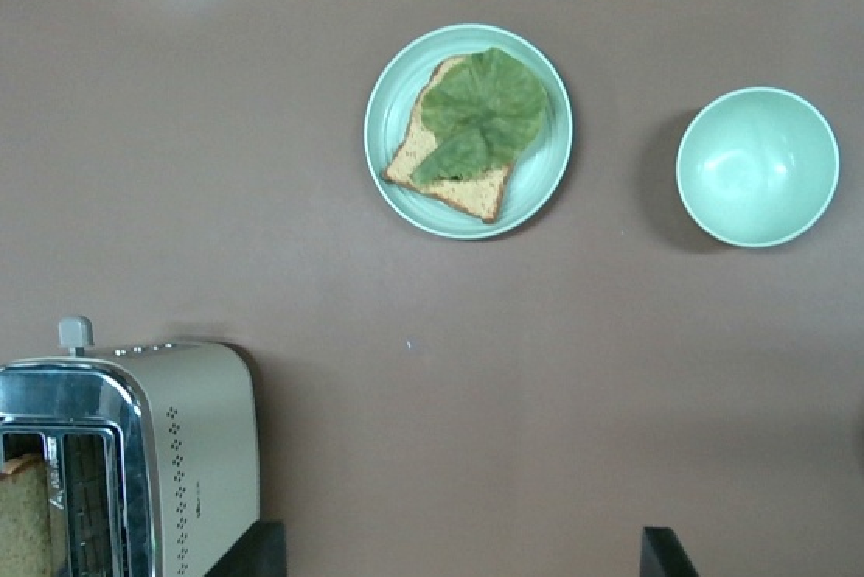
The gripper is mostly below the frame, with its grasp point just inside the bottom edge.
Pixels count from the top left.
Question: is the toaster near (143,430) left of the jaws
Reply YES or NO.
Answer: YES

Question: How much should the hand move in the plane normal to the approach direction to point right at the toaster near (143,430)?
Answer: 26.6 cm to the left / 3.9 cm down

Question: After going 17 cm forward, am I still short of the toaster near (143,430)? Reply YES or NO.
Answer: YES

